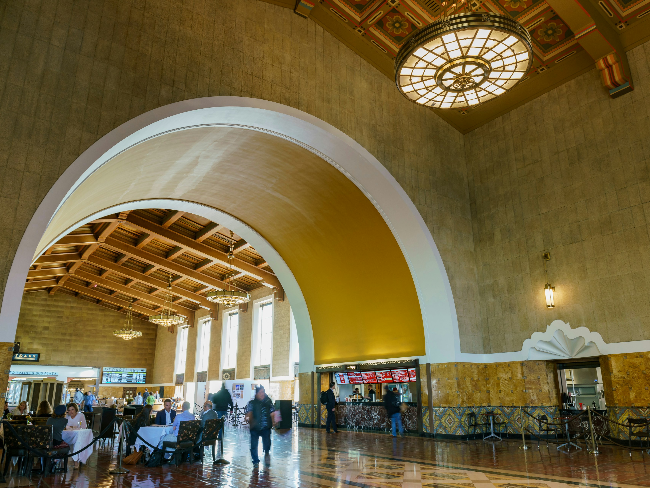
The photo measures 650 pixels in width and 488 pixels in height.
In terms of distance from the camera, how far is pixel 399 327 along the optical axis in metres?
11.4

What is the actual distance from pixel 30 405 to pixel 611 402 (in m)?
27.6

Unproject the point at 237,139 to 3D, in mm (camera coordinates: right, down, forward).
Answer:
(-1742, -2102, 9423)

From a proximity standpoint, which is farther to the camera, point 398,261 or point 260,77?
point 398,261

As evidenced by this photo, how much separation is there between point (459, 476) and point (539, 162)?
7.46m

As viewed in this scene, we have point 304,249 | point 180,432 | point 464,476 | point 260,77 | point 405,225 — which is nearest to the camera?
point 464,476

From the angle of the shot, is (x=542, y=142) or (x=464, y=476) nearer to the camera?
(x=464, y=476)

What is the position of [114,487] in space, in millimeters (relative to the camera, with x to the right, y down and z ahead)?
(-2377, 2752, 5358)

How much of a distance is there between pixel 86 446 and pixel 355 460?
3.74 m

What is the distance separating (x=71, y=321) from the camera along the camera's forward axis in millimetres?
29094

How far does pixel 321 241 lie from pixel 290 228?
934 mm

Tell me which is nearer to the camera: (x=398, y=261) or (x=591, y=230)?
(x=591, y=230)

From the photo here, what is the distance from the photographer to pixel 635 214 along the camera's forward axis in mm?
8657

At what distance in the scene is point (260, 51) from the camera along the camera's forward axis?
8.65 metres

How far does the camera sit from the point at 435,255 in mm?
10348

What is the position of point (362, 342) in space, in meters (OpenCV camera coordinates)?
(0.99, 2.60, 12.34)

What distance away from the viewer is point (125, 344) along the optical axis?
31010 millimetres

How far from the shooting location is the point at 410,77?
25.1 feet

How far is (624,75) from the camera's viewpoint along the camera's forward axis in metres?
8.93

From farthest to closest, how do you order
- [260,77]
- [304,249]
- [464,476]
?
[304,249] > [260,77] > [464,476]

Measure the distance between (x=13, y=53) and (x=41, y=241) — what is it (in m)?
3.01

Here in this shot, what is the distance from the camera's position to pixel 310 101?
916 cm

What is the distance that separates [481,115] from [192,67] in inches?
286
